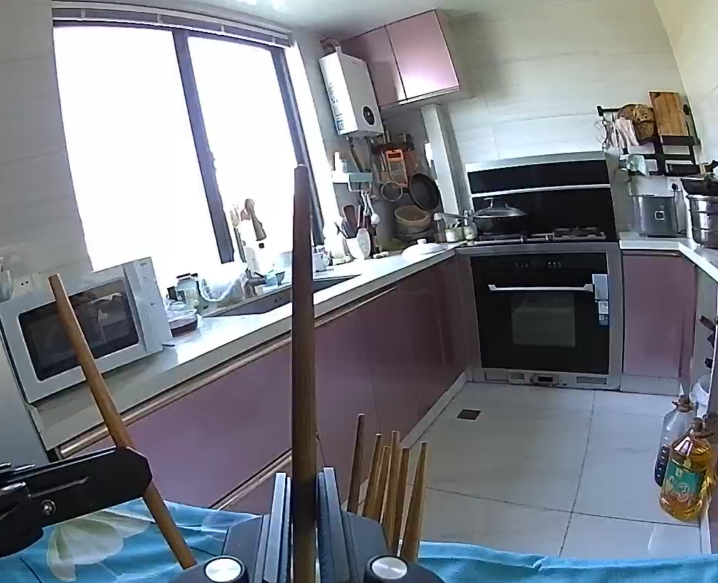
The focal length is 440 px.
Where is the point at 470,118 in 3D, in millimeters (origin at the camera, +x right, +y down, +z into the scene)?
(751, -1158, 2665)

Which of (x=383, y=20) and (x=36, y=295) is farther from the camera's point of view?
(x=383, y=20)

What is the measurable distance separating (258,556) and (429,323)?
2.046m

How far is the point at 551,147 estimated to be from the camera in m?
2.448

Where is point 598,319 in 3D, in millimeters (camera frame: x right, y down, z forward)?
(1243, 86, 2024)

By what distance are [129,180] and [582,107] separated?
2481mm

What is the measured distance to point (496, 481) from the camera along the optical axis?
153.8 centimetres

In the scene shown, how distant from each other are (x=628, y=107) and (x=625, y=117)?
0.078 metres

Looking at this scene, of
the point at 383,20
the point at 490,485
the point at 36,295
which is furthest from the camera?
the point at 383,20

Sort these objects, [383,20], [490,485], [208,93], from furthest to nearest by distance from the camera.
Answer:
1. [383,20]
2. [208,93]
3. [490,485]

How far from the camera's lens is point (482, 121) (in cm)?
263.4

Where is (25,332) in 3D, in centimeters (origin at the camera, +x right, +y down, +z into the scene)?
(-73.8, 5.6, 76.7)

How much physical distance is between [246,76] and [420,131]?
121.3 cm

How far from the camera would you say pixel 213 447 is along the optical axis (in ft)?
3.135

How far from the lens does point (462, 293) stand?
2.405 metres

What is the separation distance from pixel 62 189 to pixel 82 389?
2.441ft

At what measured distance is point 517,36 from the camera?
2.331 meters

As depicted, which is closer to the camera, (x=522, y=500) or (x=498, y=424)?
(x=522, y=500)

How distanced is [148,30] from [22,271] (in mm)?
1310

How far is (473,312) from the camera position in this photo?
94.30 inches

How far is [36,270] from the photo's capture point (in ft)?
3.523

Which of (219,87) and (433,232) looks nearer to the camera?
(219,87)

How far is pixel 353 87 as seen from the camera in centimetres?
247.2
